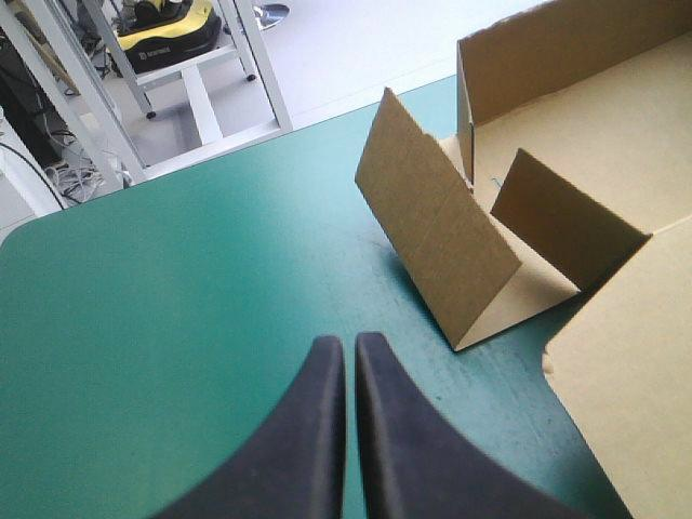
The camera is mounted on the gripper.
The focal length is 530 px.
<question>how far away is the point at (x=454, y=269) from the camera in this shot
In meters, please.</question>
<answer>0.377 meters</answer>
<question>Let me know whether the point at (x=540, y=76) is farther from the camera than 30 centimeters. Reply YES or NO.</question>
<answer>YES</answer>
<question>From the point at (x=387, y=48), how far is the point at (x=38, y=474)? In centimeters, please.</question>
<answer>314.4 centimeters</answer>
